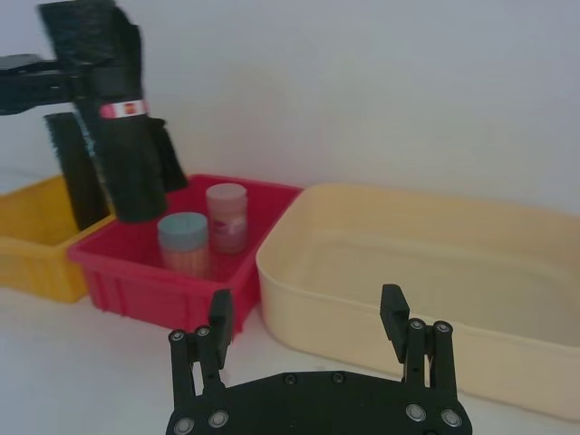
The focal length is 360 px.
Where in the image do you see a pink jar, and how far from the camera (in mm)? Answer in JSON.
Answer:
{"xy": [227, 217], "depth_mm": 437}

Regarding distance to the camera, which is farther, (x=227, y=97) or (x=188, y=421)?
(x=227, y=97)

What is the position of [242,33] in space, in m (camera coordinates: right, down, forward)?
(-0.065, -0.250, 0.483)

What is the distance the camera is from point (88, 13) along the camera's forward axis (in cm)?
21.9

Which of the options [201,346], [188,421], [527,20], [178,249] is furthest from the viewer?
[527,20]

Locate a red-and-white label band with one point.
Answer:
(122,109)

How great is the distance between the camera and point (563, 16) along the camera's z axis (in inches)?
15.14

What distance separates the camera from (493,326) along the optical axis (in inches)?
14.18

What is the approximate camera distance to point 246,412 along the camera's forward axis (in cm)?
10.0

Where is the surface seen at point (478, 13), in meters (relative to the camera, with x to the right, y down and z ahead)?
(0.214, -0.232, 0.402)

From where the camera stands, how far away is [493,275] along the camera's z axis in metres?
0.440

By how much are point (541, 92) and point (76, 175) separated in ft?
1.905

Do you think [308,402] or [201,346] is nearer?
[308,402]

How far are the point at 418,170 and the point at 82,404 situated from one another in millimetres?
451

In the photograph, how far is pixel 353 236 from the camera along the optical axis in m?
0.507

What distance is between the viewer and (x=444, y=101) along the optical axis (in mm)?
448

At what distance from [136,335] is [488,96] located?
47.6 centimetres

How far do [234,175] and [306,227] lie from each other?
0.164 meters

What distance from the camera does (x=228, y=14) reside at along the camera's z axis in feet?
1.567
